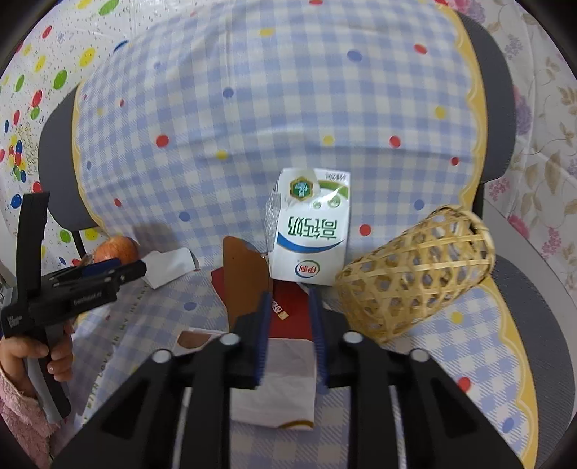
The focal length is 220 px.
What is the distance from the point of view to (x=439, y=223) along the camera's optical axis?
15.6 centimetres

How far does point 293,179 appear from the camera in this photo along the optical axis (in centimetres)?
20.2

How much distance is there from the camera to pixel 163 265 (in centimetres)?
25.2

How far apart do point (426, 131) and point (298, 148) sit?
0.140 m

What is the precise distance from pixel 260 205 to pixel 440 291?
203mm

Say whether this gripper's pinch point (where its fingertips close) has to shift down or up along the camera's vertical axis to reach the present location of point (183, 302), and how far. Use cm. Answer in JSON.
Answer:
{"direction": "down", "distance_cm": 2.9}

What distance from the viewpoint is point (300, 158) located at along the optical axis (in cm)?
21.4

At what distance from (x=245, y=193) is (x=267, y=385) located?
194 millimetres

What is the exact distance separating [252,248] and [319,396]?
0.571ft

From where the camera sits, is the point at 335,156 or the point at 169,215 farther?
the point at 169,215

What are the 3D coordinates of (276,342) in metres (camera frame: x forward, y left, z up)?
(0.145, 0.008, -0.070)

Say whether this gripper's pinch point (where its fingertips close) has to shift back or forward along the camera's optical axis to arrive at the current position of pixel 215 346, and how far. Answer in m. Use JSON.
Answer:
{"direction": "back", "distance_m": 0.056}

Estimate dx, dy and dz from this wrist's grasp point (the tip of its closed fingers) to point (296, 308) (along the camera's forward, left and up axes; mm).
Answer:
(66, -6, -22)

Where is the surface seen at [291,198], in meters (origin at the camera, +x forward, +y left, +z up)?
(0.204, -0.004, 0.042)

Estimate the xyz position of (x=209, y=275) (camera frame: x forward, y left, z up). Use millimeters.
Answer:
(265, 98, -40)

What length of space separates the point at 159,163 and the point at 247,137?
0.108 metres

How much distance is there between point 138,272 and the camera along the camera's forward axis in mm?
192

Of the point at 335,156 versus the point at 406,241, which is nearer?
the point at 406,241

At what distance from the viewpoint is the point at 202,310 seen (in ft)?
0.701

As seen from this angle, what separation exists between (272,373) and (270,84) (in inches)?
9.61

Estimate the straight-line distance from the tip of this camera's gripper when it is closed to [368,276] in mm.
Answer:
58

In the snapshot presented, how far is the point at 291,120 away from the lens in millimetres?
192

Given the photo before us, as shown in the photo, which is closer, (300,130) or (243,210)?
(300,130)

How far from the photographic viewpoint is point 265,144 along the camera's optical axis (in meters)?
0.207

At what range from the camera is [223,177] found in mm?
229
